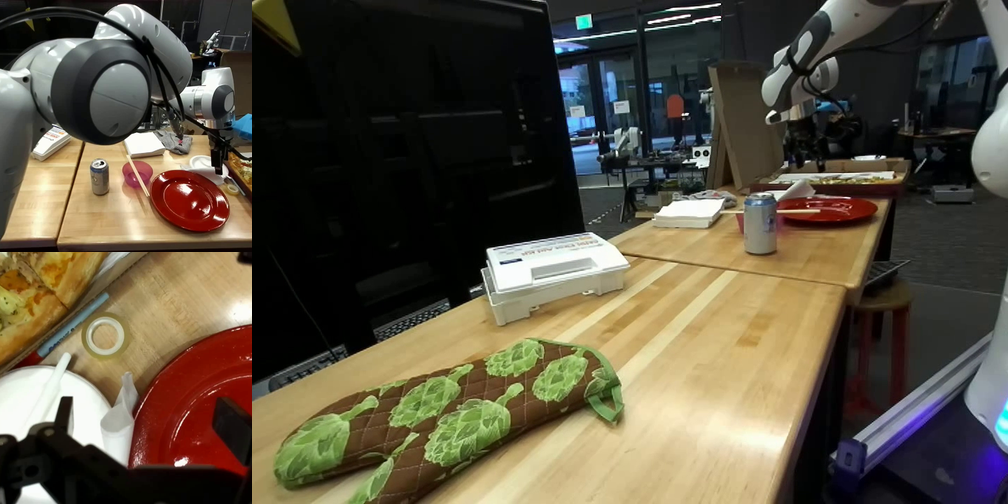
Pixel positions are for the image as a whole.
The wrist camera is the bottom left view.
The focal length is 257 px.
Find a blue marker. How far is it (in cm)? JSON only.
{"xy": [74, 326], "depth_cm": 25.0}
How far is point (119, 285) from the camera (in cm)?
25.4
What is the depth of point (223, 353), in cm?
23.4
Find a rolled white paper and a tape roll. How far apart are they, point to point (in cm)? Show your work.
Rolled white paper: pixel (118, 441), depth ≈ 20.4 cm
Tape roll: pixel (106, 354), depth ≈ 24.8 cm
Gap across the image ≈ 7.3 cm
Depth gap = 24.8 - 20.4 = 4.4 cm
Distance = √(gap across the image² + depth gap²) = √(7.3² + 4.4²) = 8.5 cm
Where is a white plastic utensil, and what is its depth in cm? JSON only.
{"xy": [51, 390], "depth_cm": 25.0}
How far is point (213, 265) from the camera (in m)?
0.249
